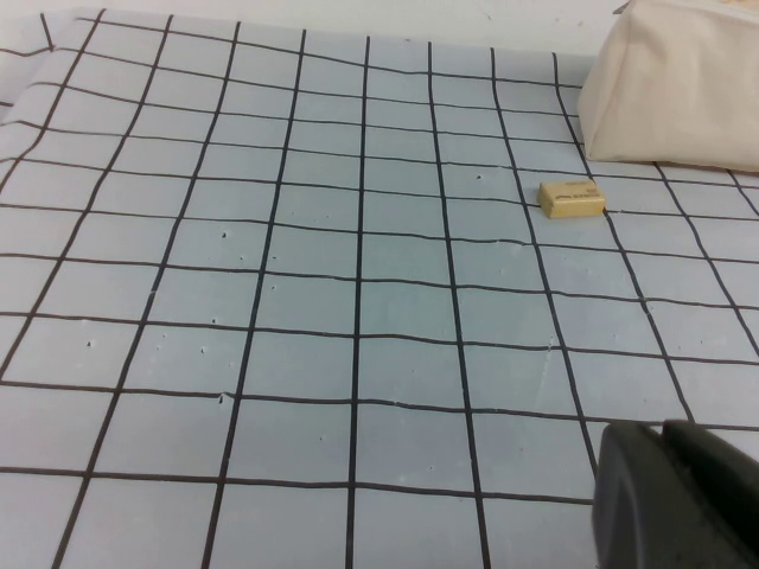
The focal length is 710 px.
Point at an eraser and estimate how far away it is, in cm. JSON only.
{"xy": [572, 197], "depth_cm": 41.2}
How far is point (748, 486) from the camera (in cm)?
8.8
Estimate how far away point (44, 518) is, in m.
0.25
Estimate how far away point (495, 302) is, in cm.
35.3
